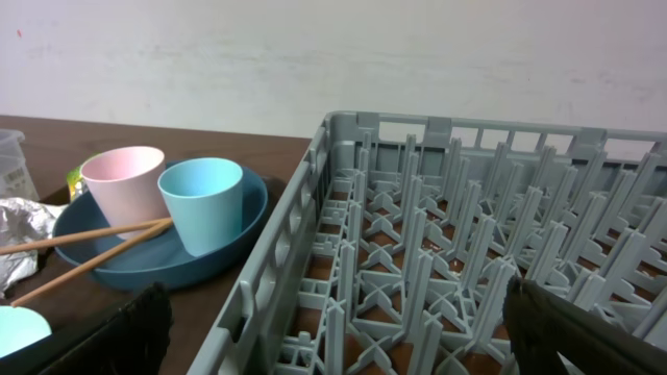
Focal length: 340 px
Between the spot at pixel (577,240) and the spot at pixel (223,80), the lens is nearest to the spot at pixel (577,240).
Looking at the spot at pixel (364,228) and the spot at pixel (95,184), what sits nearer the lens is the spot at pixel (95,184).
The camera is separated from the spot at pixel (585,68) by 51.0 centimetres.
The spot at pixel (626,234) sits 26.2 centimetres from the camera.
